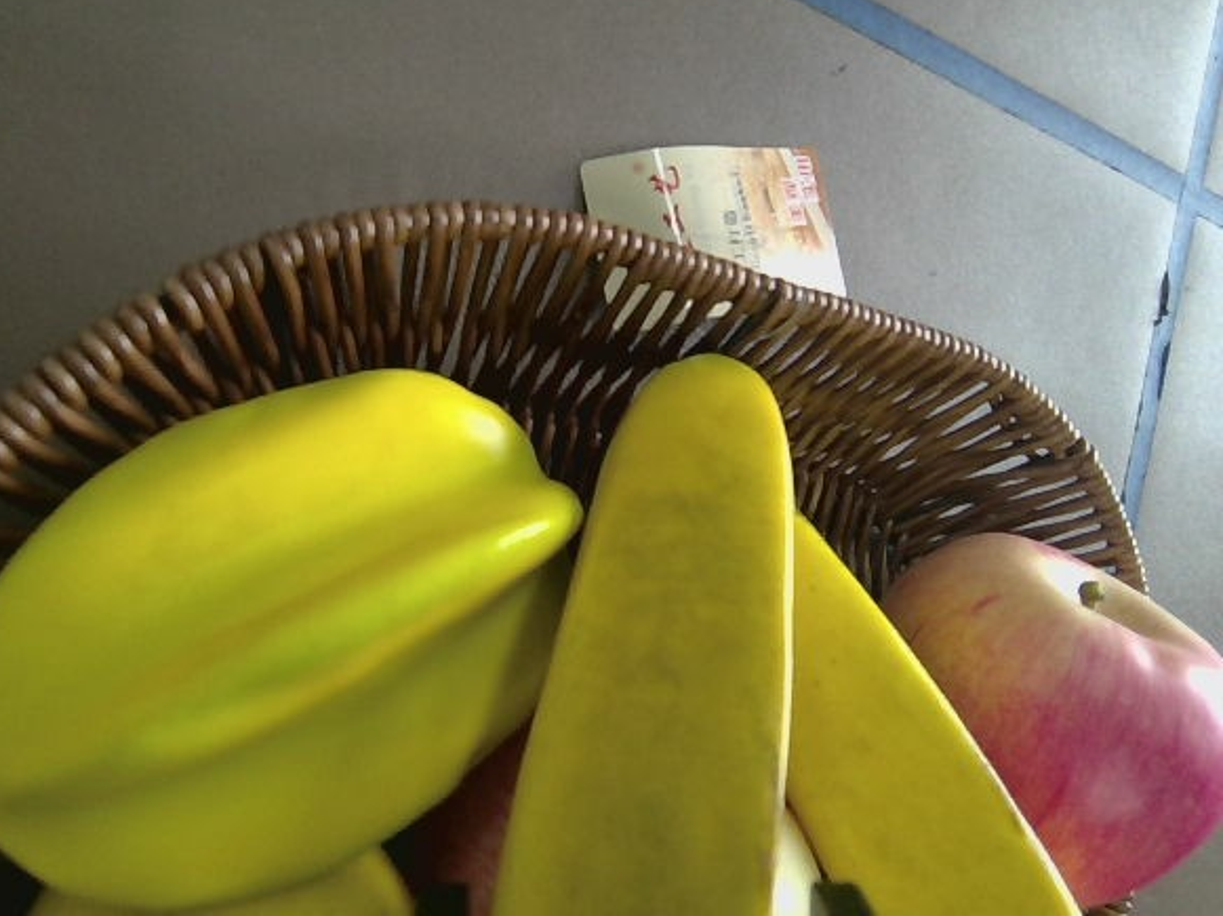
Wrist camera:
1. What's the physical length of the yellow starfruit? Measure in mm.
98
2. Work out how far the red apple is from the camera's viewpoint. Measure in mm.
202
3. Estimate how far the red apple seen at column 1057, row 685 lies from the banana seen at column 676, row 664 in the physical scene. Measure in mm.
111
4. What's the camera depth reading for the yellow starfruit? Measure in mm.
131
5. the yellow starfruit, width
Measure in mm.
69
